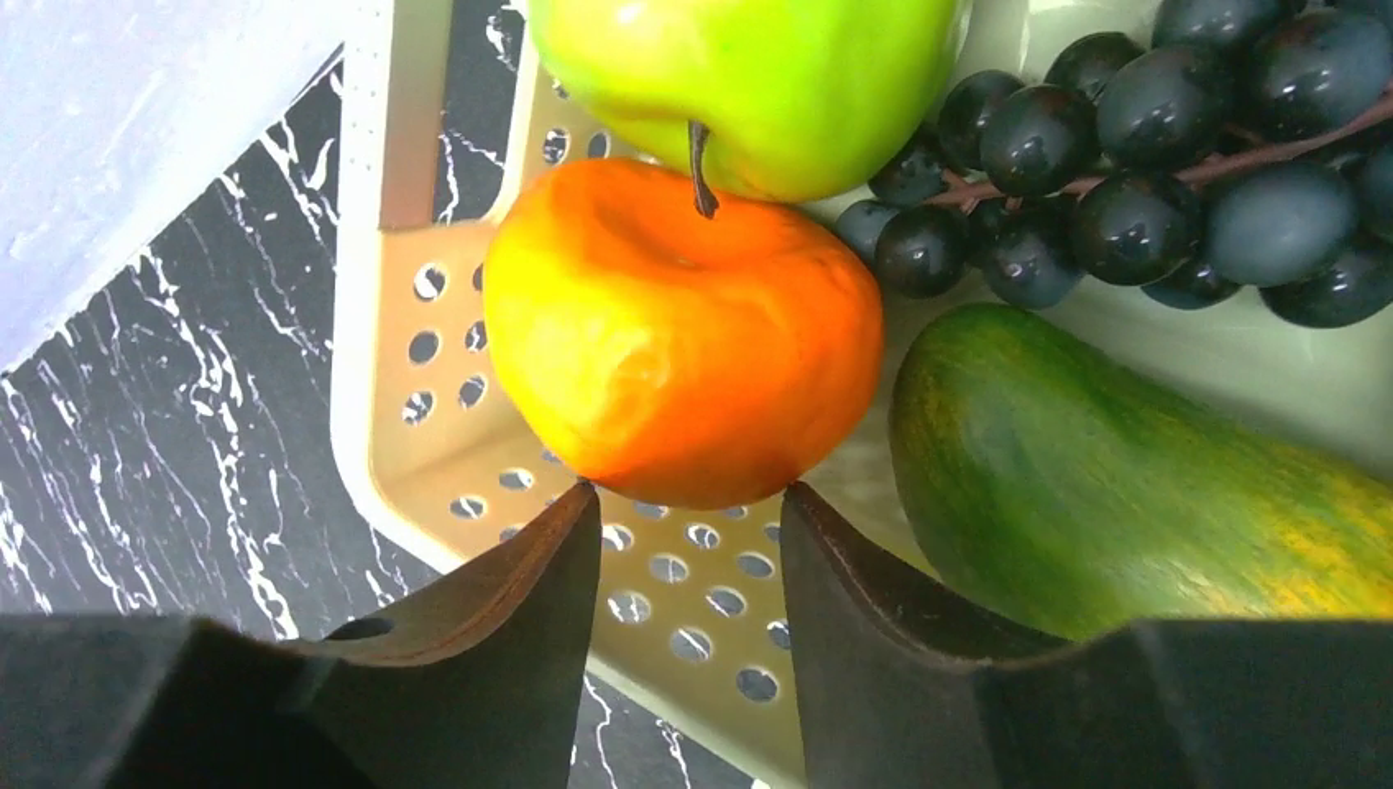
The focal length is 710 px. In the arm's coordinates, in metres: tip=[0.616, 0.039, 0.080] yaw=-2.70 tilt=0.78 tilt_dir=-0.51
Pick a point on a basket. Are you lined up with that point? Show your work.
Basket: pixel (452, 475)
Going straight down, the gripper lands at: (788, 426)
Offset right in the image ≈ -0.052 m
Offset up in the image ≈ -0.001 m
Image right, in the arm's axes = (cos(yaw), sin(yaw)) = (cos(-2.70), sin(-2.70)) = (-0.904, -0.427)
Image up, in the arm's axes = (-sin(yaw), cos(yaw)) = (0.427, -0.904)
Move = offset right * image right + offset up * image up = -0.052 * (-0.904, -0.427) + (-0.001) * (0.427, -0.904) = (0.047, 0.023) m
Target = tip + move = (0.616, 0.039) + (0.047, 0.023) = (0.663, 0.062) m
Distance to move = sqrt(0.047^2 + 0.023^2) = 0.052 m
Lined up (within 0.02 m)? 0.052 >= 0.02, so no
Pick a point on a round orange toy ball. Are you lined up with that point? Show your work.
Round orange toy ball: pixel (689, 329)
Going straight down, the gripper lands at: (788, 426)
Offset right in the image ≈ 0.017 m (measured in the arm's xy plane; from this camera angle, the point appears left of the landing spot)
Offset up in the image ≈ 0.040 m
Image right, in the arm's axes = (cos(yaw), sin(yaw)) = (cos(-2.70), sin(-2.70)) = (-0.904, -0.427)
Image up, in the arm's axes = (-sin(yaw), cos(yaw)) = (0.427, -0.904)
Move = offset right * image right + offset up * image up = 0.017 * (-0.904, -0.427) + 0.040 * (0.427, -0.904) = (0.002, -0.043) m
Target = tip + move = (0.616, 0.039) + (0.002, -0.043) = (0.618, -0.004) m
Distance to move = sqrt(0.002^2 + (-0.043)^2) = 0.043 m
Lined up (within 0.02 m)? 0.043 >= 0.02, so no
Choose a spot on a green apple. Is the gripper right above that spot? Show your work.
Green apple: pixel (771, 91)
Going straight down, the gripper lands at: (788, 426)
Offset right in the image ≈ 0.025 m (measured in the arm's xy plane; from this camera angle, the point appears left of the landing spot)
Offset up in the image ≈ 0.073 m
Image right, in the arm's axes = (cos(yaw), sin(yaw)) = (cos(-2.70), sin(-2.70)) = (-0.904, -0.427)
Image up, in the arm's axes = (-sin(yaw), cos(yaw)) = (0.427, -0.904)
Move = offset right * image right + offset up * image up = 0.025 * (-0.904, -0.427) + 0.073 * (0.427, -0.904) = (0.009, -0.077) m
Target = tip + move = (0.616, 0.039) + (0.009, -0.077) = (0.625, -0.038) m
Distance to move = sqrt(0.009^2 + (-0.077)^2) = 0.078 m
Lined up (within 0.02 m)? 0.078 >= 0.02, so no
